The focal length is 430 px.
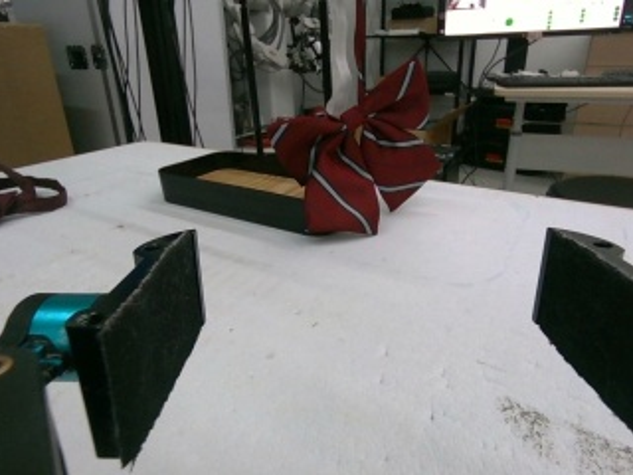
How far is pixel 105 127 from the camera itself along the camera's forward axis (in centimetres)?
219.0

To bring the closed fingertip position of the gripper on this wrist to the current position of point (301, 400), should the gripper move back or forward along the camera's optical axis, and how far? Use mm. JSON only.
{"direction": "forward", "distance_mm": 71}

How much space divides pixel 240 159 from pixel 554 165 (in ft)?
5.387

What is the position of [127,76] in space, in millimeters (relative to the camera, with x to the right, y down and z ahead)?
(-623, -533, 1422)

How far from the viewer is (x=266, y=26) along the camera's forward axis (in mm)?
2795

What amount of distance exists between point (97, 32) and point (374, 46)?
195.1 cm

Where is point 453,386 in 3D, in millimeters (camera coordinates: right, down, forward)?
(60, 65, 187)

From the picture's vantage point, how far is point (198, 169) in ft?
1.524

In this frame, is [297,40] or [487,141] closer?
[487,141]

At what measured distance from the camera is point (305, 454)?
0.159 metres

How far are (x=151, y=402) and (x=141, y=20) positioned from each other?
1548mm

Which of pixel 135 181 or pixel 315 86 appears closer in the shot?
pixel 135 181

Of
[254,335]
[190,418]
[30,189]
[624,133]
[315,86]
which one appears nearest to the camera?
[190,418]

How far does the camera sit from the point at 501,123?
2592 mm

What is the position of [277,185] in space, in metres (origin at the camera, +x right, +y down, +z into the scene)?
(-0.038, -0.053, 0.433)

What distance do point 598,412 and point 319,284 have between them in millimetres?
156

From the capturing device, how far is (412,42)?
308.0cm

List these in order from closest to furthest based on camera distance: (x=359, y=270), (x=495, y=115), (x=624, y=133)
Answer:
1. (x=359, y=270)
2. (x=624, y=133)
3. (x=495, y=115)

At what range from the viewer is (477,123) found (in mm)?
2668

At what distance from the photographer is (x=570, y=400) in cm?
17.7

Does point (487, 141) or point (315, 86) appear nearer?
point (487, 141)

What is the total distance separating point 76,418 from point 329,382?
0.107 metres

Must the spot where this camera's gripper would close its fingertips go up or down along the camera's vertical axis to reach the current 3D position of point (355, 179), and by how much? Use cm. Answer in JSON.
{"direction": "up", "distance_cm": 5.1}

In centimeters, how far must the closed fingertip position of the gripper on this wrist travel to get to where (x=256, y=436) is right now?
9.6

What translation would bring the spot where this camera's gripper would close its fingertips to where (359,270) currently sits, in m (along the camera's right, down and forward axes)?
(0.017, 0.015, 0.173)

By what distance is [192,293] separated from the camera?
0.097 metres

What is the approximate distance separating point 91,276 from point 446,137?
261.5cm
